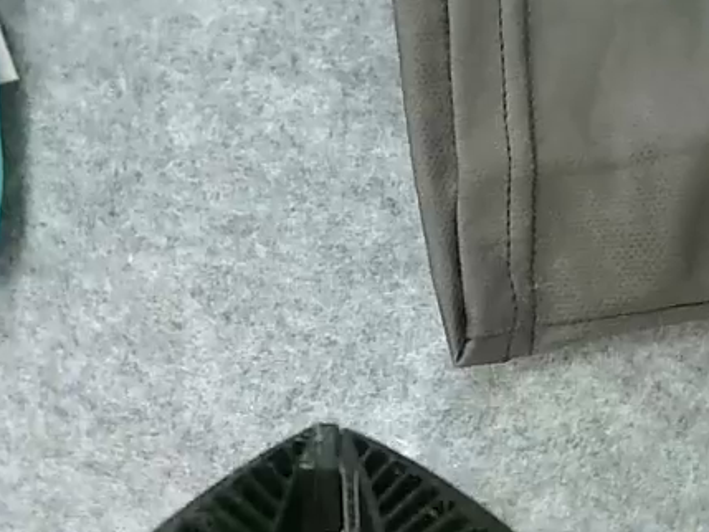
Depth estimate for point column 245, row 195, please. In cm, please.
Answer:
18.9
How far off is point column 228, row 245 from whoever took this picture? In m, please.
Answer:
0.192
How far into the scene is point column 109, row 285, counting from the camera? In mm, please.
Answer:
198
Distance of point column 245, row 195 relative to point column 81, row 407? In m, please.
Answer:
0.075
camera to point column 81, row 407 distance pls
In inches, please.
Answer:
8.1
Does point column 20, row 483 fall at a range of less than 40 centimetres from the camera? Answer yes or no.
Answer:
yes
